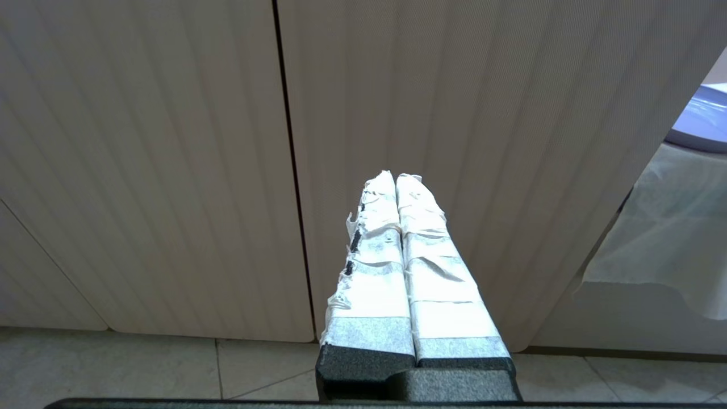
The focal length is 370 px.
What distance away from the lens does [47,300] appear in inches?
26.43

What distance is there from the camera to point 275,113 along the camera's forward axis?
0.392 meters

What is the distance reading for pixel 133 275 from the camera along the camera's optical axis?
600 mm

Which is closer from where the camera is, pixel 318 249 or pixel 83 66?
pixel 83 66

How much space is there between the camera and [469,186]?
17.88 inches

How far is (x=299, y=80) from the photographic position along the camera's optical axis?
0.367 metres

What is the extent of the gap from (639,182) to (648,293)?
0.831ft

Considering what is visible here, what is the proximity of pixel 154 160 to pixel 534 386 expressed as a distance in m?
0.789

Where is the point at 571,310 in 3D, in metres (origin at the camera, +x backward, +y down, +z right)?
(-0.654, 0.177, 0.368)

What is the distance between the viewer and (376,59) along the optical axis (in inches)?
13.84

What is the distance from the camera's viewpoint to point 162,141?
1.379 ft

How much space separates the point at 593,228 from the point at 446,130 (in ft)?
0.871

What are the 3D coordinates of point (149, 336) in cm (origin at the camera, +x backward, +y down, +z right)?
(-81.1, 27.7, -47.1)

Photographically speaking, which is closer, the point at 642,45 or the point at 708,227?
the point at 642,45

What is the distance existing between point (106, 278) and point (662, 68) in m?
0.796

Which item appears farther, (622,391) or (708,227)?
(622,391)

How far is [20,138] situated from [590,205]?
69.5 cm

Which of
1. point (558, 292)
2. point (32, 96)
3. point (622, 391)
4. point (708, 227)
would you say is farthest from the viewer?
point (622, 391)

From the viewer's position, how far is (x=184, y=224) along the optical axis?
0.512 meters

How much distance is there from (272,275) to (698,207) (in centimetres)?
60.7

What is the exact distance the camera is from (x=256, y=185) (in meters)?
0.459

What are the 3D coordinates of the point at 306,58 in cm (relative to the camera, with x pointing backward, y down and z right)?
(-35.2, -14.5, -5.5)

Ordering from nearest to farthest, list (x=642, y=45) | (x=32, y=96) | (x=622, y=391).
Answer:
(x=642, y=45) < (x=32, y=96) < (x=622, y=391)
